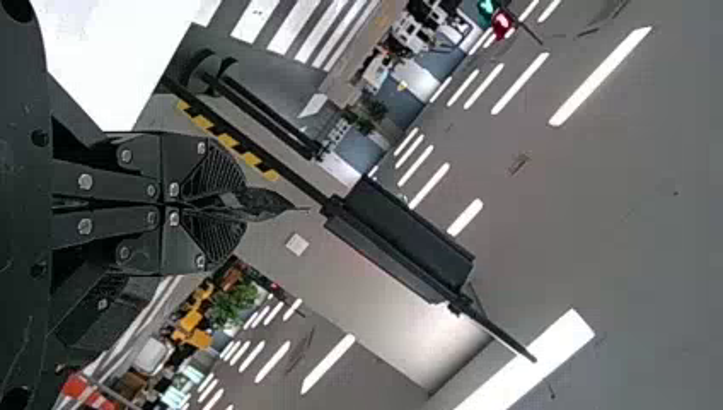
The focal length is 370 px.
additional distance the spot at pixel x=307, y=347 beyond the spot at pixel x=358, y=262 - 3.17 m
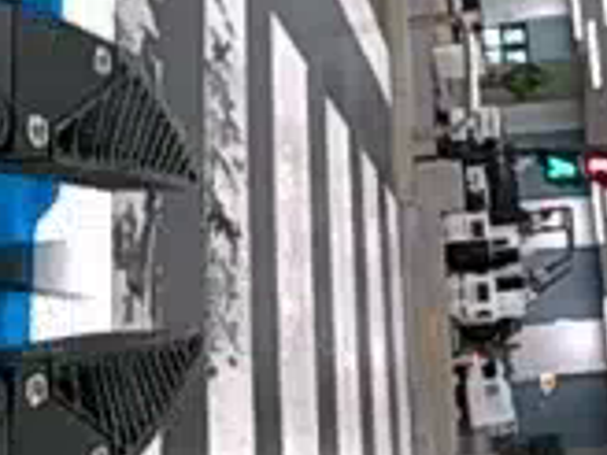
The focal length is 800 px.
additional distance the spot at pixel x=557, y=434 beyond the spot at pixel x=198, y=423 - 7.91 m
